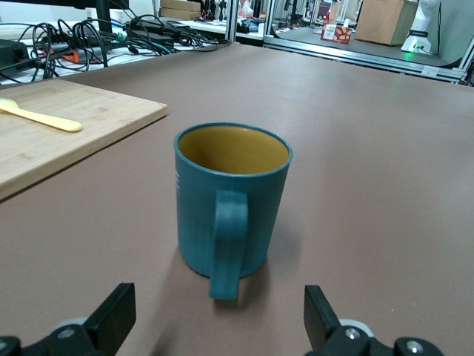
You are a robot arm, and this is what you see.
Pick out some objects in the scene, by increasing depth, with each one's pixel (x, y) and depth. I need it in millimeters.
blue mug: [231, 177]; 164 mm
wooden cutting board: [31, 152]; 305 mm
yellow spoon: [10, 106]; 381 mm
cardboard box: [332, 33]; 2176 mm
cardboard box: [389, 22]; 2380 mm

